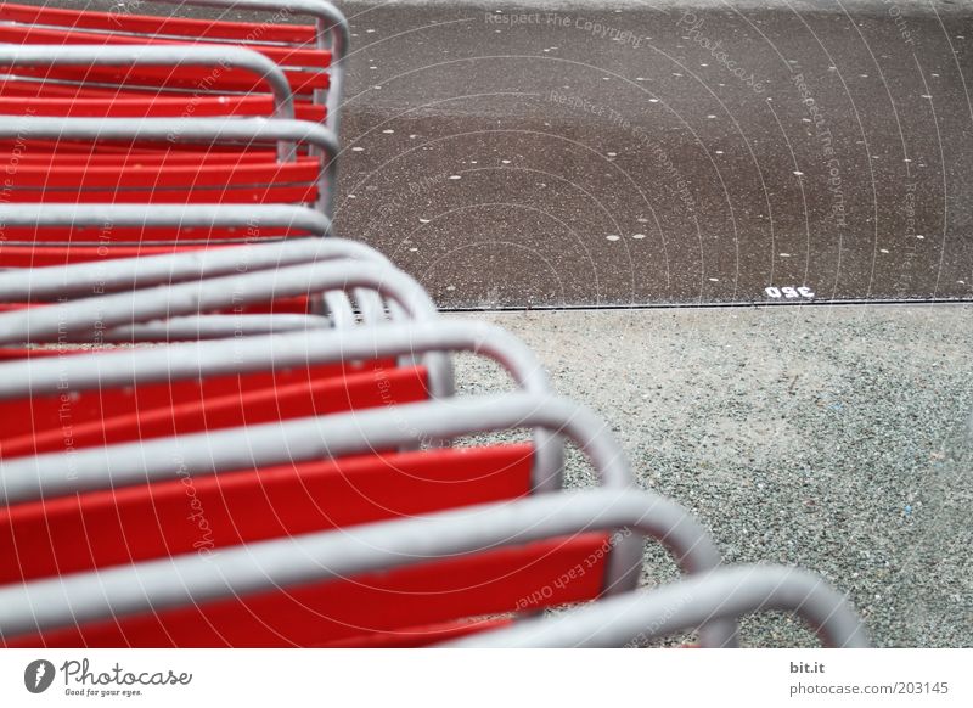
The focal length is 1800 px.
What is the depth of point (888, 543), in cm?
209.2
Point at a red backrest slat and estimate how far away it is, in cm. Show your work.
Position in the image: (166, 177)
Edge pixels: (5, 184), (319, 172)
Apparent size = sqrt((319 - 5)^2 + (184 - 172)^2) = 314 px
Actual size ≈ 30.8 cm
Depth = focal length * actual size / apparent size = 1800 * 30.8 / 314 = 176.6 cm
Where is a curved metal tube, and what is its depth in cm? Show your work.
Position in the image: (689, 613)
Edge pixels: (448, 642), (842, 595)
Apparent size = sqrt((842 - 448)^2 + (642 - 595)^2) = 397 px
Actual size ≈ 25.7 cm
Depth = focal length * actual size / apparent size = 1800 * 25.7 / 397 = 116.5 cm
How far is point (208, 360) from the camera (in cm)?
134.0
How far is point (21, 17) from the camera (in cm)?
216.7
